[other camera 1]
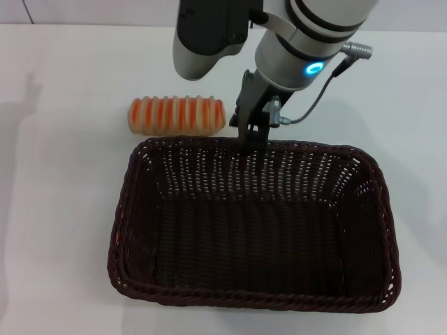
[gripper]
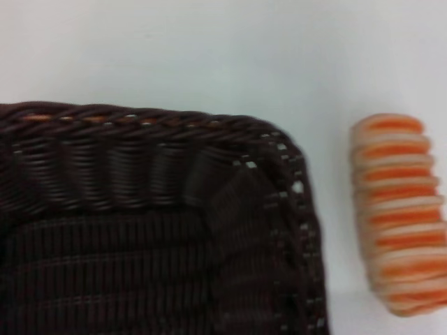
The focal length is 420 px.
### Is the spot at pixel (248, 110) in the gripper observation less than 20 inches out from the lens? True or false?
True

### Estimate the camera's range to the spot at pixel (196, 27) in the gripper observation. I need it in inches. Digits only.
15.3

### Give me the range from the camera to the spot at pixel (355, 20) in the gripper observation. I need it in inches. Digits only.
16.2

